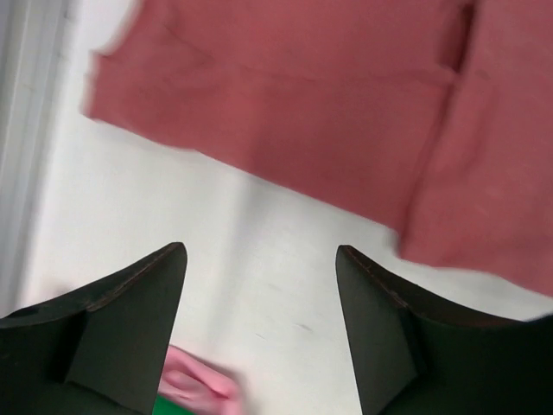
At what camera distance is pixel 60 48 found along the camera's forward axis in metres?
0.301

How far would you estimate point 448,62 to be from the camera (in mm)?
245

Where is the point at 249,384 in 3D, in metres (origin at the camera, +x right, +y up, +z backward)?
(-0.023, -0.168, -0.329)

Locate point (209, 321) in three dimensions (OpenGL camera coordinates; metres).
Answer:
(-0.061, -0.104, -0.325)

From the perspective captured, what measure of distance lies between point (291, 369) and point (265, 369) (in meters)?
0.025

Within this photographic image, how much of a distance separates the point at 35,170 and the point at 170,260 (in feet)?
0.907

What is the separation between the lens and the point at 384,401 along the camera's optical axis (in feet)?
0.289

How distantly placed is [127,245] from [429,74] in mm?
300

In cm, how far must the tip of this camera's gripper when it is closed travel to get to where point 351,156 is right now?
15.5

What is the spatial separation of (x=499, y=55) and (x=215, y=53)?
0.216 m

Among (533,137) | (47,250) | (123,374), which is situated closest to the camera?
(123,374)

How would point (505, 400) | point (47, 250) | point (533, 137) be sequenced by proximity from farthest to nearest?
1. point (47, 250)
2. point (533, 137)
3. point (505, 400)

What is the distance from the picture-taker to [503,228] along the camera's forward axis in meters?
0.262

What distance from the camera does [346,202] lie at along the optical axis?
0.921 ft

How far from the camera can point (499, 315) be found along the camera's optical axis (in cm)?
27.5

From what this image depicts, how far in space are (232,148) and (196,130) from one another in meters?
0.035

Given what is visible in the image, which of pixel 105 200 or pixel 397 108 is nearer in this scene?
pixel 397 108

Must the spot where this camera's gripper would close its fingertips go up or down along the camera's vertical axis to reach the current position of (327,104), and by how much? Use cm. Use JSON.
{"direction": "up", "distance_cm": 10.4}

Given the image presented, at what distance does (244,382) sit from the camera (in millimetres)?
330

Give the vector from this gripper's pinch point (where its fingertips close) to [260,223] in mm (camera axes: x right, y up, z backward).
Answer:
(-5, 8, -149)

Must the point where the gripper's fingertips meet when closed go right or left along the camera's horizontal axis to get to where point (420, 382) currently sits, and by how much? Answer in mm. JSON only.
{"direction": "right", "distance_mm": 35}

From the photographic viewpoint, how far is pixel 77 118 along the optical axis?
0.312 metres

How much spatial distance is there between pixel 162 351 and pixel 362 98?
0.228m

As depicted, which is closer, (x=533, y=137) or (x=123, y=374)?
(x=123, y=374)

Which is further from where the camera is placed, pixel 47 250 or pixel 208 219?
pixel 47 250

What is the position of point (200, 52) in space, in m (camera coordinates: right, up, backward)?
(-0.060, 0.135, -0.281)

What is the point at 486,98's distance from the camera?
248mm
